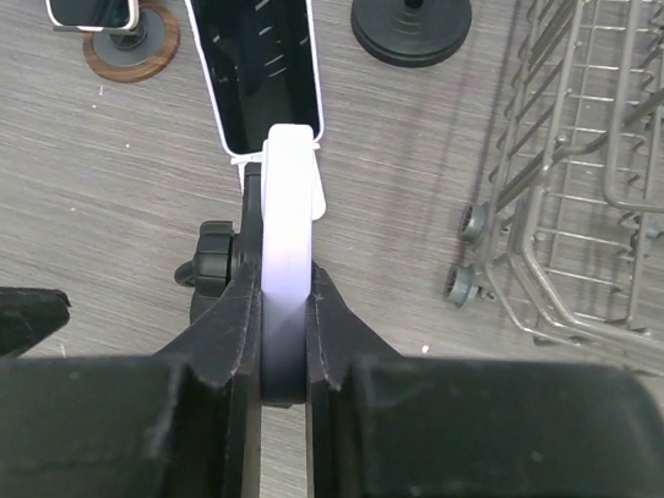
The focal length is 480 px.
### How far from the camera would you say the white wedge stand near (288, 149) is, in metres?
0.122 m

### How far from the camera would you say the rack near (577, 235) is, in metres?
0.380 m

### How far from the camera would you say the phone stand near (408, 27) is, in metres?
0.433 m

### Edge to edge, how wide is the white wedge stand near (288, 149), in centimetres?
1.2 cm

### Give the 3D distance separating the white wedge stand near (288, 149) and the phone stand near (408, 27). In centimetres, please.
36.5 cm

